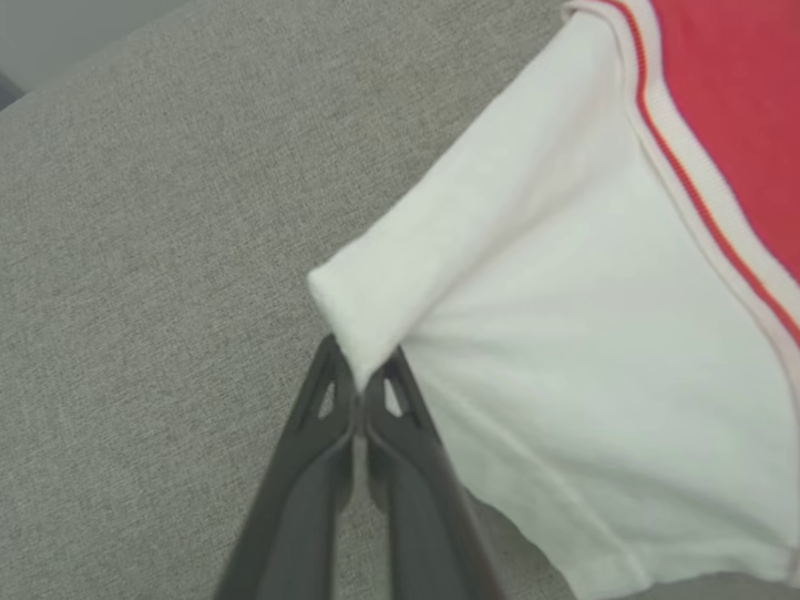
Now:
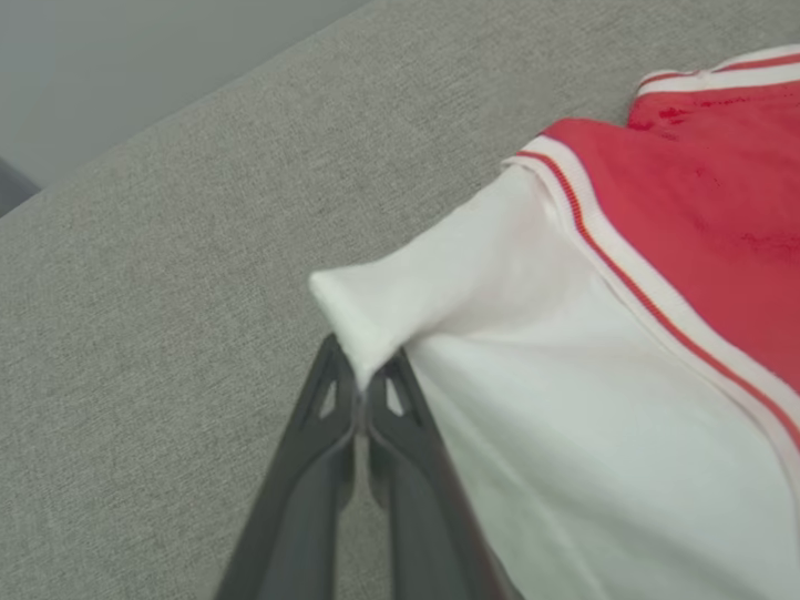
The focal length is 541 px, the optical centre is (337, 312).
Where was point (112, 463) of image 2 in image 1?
[122, 361]
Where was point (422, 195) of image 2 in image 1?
[441, 101]
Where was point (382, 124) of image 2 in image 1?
[402, 25]
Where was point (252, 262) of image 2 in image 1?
[263, 165]
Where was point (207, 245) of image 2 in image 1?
[216, 146]
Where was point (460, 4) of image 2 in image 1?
out of view
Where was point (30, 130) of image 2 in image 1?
[16, 28]
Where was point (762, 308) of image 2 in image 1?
[777, 222]
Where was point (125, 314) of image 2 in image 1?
[131, 215]
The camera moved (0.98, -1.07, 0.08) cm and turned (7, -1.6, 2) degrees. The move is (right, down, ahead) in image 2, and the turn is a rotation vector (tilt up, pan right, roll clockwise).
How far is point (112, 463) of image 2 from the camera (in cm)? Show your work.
In image 1: (122, 361)
Lens distortion: small
Corrected for the turn = (122, 361) rotated by (-7, 1.6, -2) degrees = (138, 435)
Shift in y = 435 - 463 = -28 px
Pixels from centre = 435 - 312 = 123 px
Depth = (focal length × move down - pixels from centre × move ahead) / shift = (541 × (-1.07) - 123 × 0.08) / (-28) = (-578.87 - 9.84) / (-28) = -588.71 / (-28) = 21.0 cm
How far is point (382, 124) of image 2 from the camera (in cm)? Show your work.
In image 1: (402, 25)
Lens distortion: small
Corrected for the turn = (402, 25) rotated by (-7, 1.6, -2) degrees = (405, 102)
Shift in x = 405 - 382 = 23 px
Pixels from centre = 405 - 337 = 68 px
Depth = (focal length × move right - pixels from centre × move ahead) / shift = (541 × 0.98 - 68 × 0.08) / 23 = (530.18 - 5.44) / 23 = 524.74 / 23 = 22.8 cm
